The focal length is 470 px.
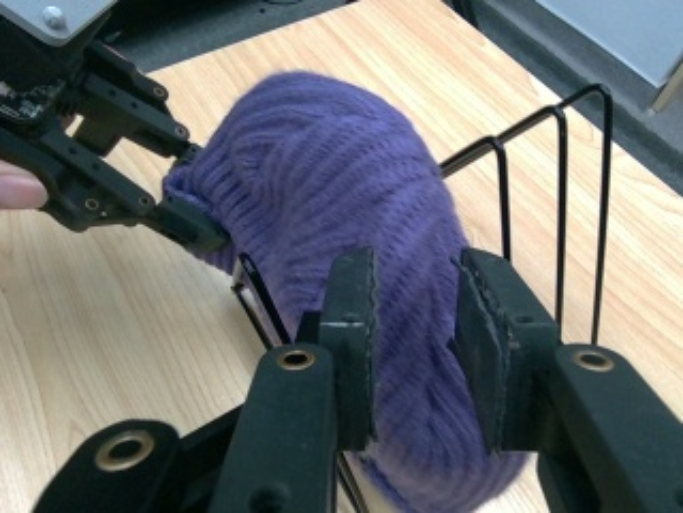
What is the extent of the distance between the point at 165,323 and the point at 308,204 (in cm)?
19.8

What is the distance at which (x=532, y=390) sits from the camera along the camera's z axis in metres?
0.07

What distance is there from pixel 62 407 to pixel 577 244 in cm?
36.8

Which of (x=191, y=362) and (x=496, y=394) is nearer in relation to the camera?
(x=496, y=394)

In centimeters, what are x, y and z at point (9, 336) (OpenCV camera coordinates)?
(-21.5, 5.2, 31.8)

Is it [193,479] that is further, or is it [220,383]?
[220,383]

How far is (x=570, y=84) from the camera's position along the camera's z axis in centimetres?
130.9

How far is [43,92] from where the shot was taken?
0.618 feet

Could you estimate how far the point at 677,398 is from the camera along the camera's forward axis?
0.28 meters

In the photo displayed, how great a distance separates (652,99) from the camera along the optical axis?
1208mm

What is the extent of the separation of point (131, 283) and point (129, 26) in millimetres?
1394

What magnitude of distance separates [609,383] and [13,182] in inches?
8.03

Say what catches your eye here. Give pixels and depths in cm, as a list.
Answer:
- crown [351, 182]: 15.5 cm

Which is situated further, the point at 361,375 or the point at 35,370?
the point at 35,370

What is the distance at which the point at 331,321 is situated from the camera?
0.08 metres

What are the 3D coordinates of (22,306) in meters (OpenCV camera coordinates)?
(-0.215, 0.034, 0.329)

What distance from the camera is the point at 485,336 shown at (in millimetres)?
84

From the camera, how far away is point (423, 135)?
40.5 cm
